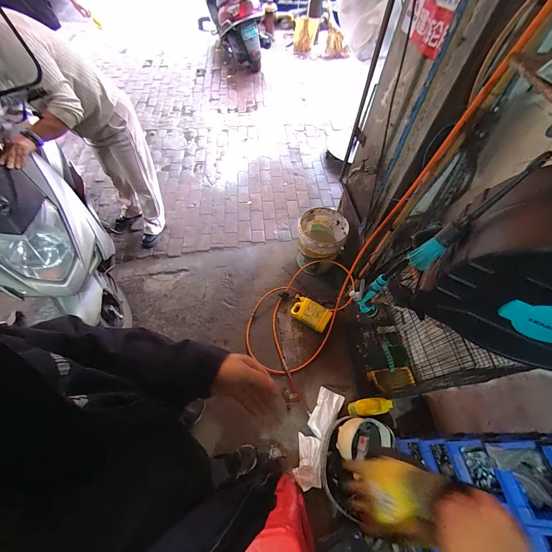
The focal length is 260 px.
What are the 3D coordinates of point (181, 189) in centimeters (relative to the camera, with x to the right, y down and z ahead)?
(-79.0, -72.6, 217.1)

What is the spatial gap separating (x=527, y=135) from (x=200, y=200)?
1924 mm

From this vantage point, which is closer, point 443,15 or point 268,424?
point 443,15

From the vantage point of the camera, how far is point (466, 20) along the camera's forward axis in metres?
0.672

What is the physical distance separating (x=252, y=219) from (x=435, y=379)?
4.999 feet

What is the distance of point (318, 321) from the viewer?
1500 mm

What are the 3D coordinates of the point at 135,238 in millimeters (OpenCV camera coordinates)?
(-1018, -269, 1883)

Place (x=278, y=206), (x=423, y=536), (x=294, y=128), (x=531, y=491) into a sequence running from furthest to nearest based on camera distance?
1. (x=294, y=128)
2. (x=278, y=206)
3. (x=531, y=491)
4. (x=423, y=536)

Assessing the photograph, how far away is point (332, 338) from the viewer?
1.543 m

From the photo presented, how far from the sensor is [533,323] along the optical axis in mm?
439

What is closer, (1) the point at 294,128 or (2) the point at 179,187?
(2) the point at 179,187

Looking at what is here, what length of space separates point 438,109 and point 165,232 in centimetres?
173.4

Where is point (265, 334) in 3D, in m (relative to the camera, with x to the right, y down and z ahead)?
(-0.061, 0.349, 1.548)

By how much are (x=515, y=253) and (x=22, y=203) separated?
147.4 centimetres

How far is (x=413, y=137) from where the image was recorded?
3.097 feet

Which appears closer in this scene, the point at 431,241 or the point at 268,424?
the point at 431,241

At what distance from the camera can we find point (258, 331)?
156.1cm

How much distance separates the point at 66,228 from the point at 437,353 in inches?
65.58

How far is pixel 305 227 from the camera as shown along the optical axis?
1654 millimetres

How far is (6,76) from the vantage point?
1.023 metres

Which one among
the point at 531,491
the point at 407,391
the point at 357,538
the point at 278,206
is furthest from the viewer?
the point at 278,206

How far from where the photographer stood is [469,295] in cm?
47.7

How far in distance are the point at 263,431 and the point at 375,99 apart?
1.652 metres
